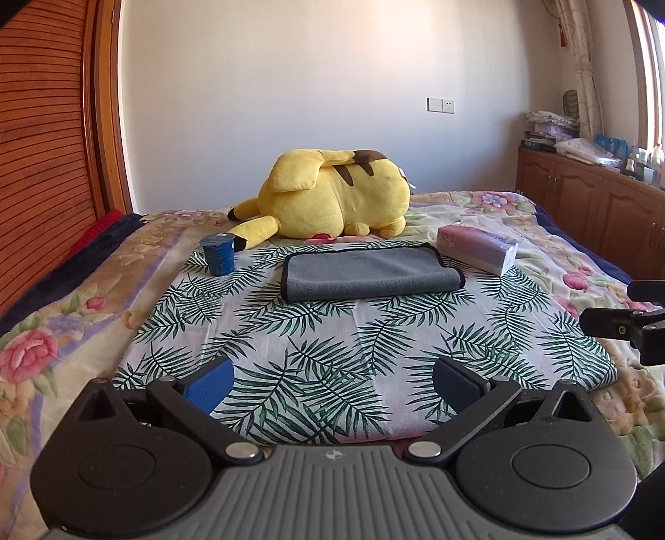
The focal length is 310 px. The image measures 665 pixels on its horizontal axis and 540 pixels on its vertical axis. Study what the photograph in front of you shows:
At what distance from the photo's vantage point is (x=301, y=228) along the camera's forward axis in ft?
2.261

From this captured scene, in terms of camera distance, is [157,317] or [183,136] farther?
[183,136]

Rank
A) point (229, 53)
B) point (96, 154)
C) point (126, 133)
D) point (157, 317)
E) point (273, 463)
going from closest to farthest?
point (273, 463) < point (157, 317) < point (96, 154) < point (229, 53) < point (126, 133)

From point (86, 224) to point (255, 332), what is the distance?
2.226ft

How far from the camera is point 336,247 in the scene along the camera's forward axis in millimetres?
621

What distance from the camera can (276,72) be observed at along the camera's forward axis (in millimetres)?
1312

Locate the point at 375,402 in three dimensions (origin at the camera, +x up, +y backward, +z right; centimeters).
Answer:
(-10.8, -27.8, 3.7)

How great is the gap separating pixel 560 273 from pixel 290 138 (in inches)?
56.03

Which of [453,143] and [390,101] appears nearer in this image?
[390,101]

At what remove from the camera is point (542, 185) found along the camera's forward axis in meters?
1.415

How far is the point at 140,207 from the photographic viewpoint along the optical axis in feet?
5.195

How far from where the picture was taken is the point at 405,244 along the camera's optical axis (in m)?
0.638

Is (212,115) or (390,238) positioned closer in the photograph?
(390,238)

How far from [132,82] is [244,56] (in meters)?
0.697

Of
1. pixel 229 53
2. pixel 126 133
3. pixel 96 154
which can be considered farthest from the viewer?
pixel 126 133

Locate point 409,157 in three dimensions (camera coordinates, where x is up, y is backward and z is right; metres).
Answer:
(0.731, -1.593, 0.411)

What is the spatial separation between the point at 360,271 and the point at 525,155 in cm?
169.6

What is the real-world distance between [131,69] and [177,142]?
23.67 inches

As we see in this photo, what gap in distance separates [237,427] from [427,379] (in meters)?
0.196

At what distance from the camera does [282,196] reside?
0.662 m

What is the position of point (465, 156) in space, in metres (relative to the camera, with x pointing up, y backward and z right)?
(0.772, -1.591, 0.761)

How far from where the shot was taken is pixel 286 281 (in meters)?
0.443

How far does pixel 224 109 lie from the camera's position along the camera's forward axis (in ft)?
4.533
